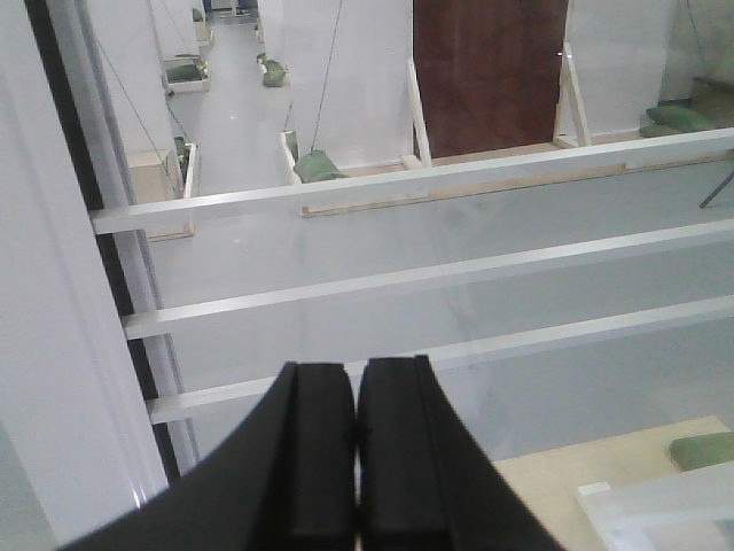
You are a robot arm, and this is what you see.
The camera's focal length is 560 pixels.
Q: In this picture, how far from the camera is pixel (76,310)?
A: approximately 31.4 centimeters
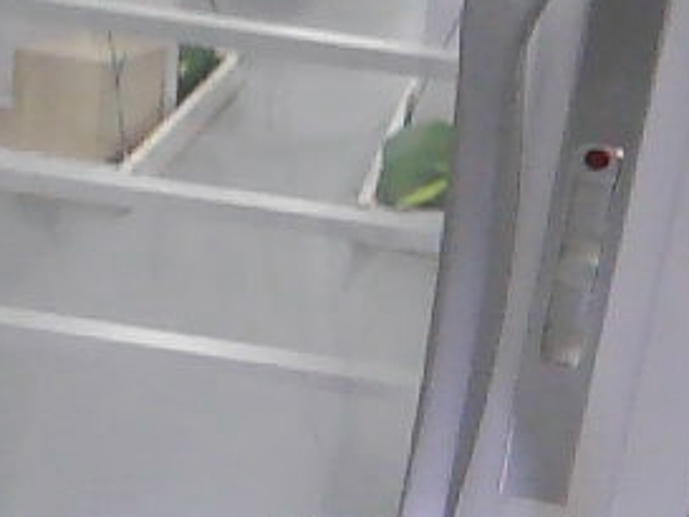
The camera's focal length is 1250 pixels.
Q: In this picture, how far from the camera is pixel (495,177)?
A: approximately 42.9 centimeters
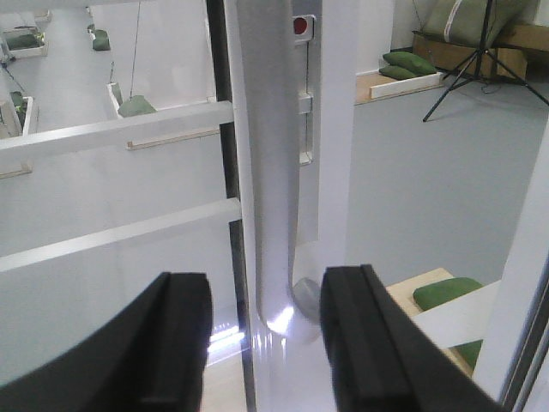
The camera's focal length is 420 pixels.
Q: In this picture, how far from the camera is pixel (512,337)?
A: approximately 58.3 centimeters
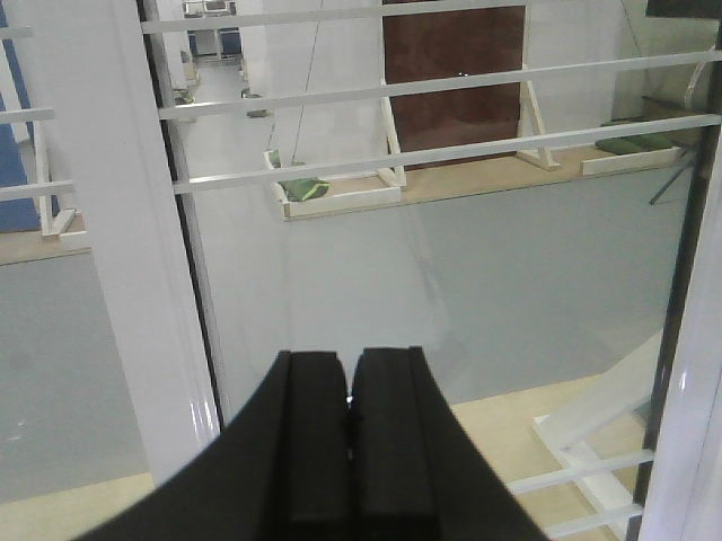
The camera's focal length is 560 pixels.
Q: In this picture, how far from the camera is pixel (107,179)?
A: approximately 47.5 centimeters
